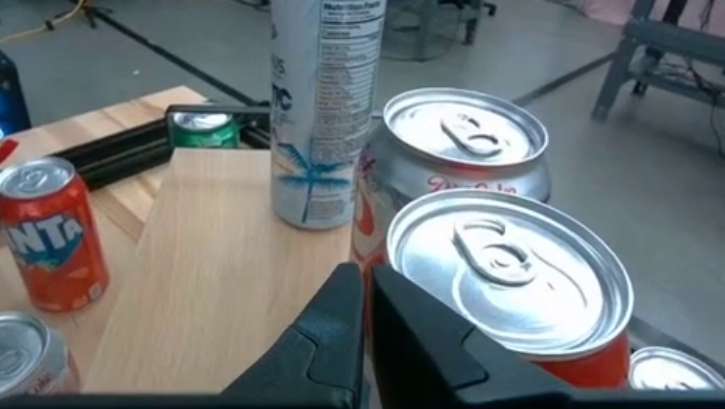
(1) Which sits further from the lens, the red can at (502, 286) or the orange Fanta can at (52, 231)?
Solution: the orange Fanta can
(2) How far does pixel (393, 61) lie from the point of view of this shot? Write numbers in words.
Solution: three hundred twenty-three centimetres
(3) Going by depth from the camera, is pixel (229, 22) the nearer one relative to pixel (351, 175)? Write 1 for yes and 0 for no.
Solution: 0
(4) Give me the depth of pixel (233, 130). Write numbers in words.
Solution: forty-seven centimetres
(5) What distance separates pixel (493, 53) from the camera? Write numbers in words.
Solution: three hundred fifty-four centimetres
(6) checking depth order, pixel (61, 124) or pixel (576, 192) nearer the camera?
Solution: pixel (61, 124)
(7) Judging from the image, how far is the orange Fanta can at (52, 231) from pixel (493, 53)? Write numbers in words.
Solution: three hundred fifty-three centimetres
